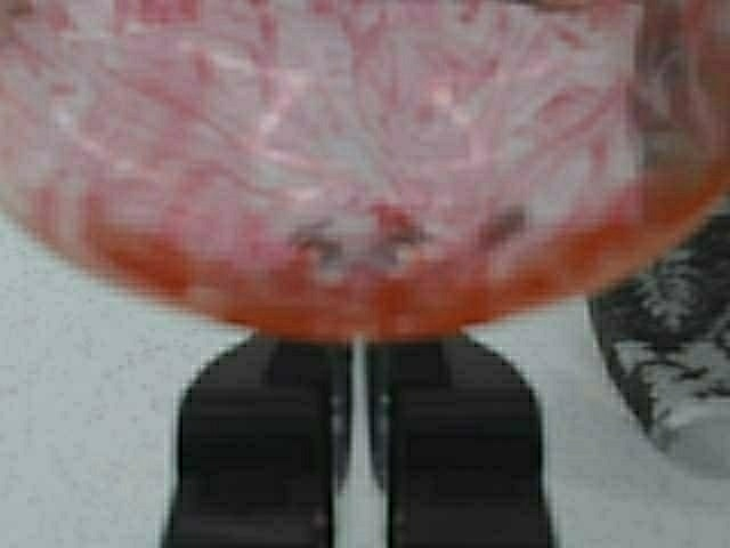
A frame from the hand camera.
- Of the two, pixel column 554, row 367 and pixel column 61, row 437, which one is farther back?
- pixel column 554, row 367
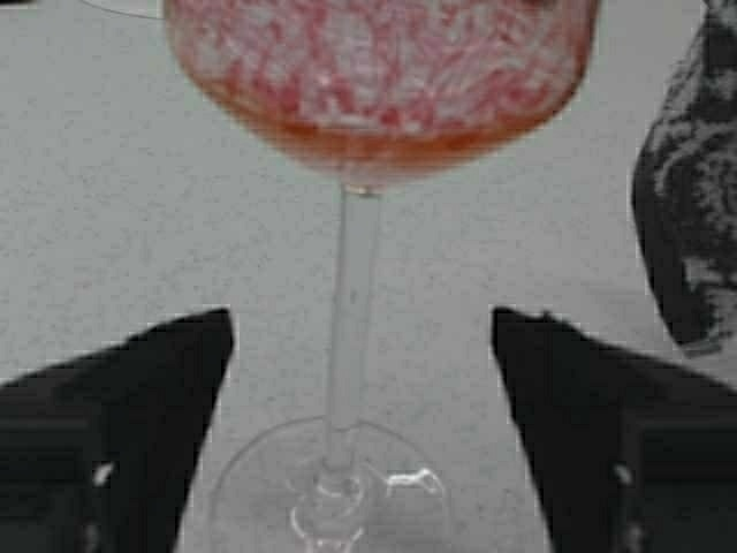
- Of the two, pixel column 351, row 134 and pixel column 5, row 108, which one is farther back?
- pixel column 5, row 108
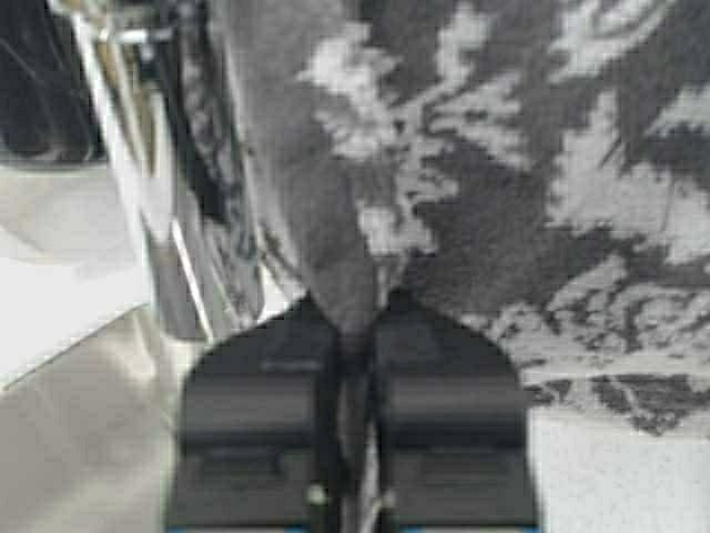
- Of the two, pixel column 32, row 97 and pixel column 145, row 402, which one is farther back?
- pixel column 145, row 402
